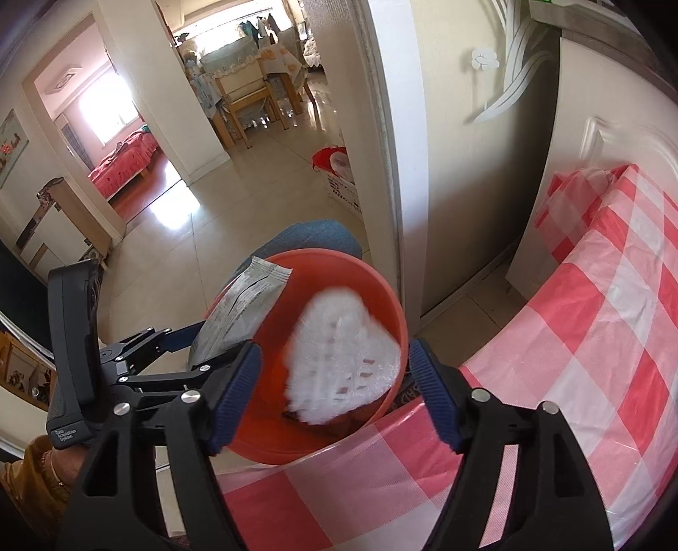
**Question:** Which is further off, the point at (541, 313) or the point at (236, 150)?
**Answer:** I think the point at (236, 150).

**Question:** Between the point at (345, 176) and the point at (443, 251), which is nearer the lens?
**Answer:** the point at (443, 251)

**Question:** How far off is the point at (251, 165) from whoever took this picture?
**Answer:** It's about 167.7cm away.

